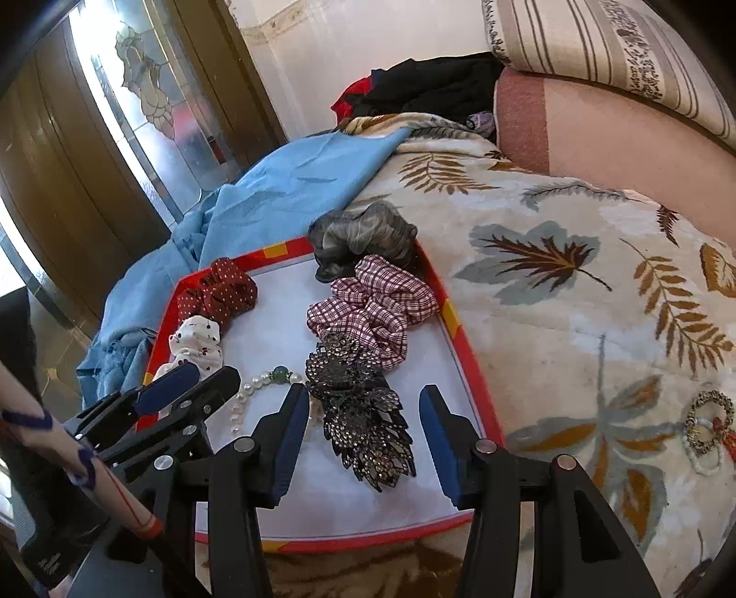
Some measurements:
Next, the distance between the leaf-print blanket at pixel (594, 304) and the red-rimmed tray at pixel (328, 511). 25 centimetres
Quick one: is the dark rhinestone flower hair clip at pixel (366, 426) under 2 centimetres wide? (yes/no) no
